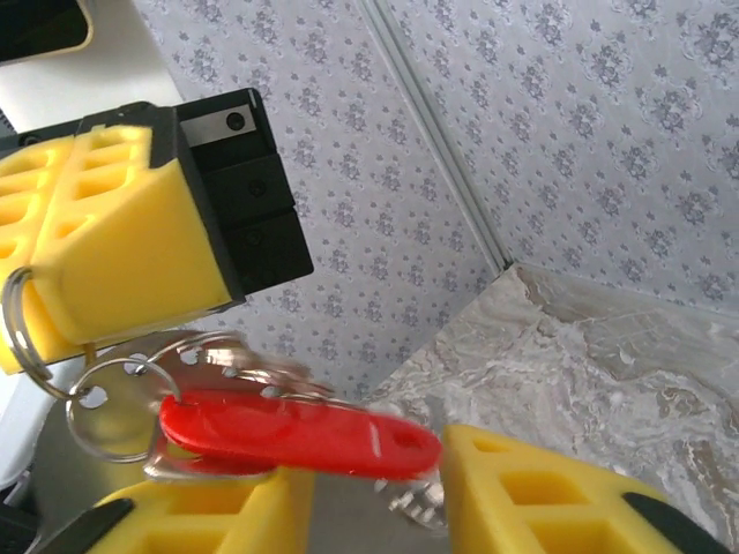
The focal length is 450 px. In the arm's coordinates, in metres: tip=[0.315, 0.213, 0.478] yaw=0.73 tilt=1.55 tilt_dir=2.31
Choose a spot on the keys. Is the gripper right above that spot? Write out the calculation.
Keys: pixel (300, 433)
Spot straight below the gripper: (376, 448)
Error right in the picture ≈ -0.001 m
Error up in the picture ≈ -0.014 m (as if seen from straight overhead; perspective puts the point's pixel above the landing spot)
Picture right, in the arm's axes = (cos(yaw), sin(yaw)) = (cos(0.73), sin(0.73)) = (0.745, 0.667)
Picture up, in the arm's axes = (-sin(yaw), cos(yaw)) = (-0.667, 0.745)
Move = error right × picture right + error up × picture up = -0.001 × (0.745, 0.667) + (-0.014) × (-0.667, 0.745) = (0.009, -0.011) m
Target = tip + move = (0.315, 0.213) + (0.009, -0.011) = (0.324, 0.202) m
Distance to move = √(0.009² + (-0.011)²) = 0.014 m
Lined up (within 0.02 m)? 0.014 < 0.02, so yes
